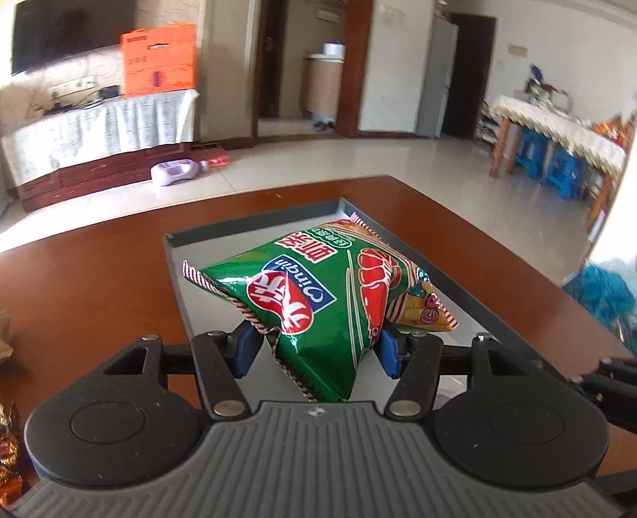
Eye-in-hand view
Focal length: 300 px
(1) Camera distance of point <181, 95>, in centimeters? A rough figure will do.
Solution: 134 centimeters
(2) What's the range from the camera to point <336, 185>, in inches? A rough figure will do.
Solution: 17 inches
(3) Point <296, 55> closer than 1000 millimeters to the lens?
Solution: no
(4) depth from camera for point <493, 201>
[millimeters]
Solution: 1765 millimeters
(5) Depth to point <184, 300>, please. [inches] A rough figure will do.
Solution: 8 inches
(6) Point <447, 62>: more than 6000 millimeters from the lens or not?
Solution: no
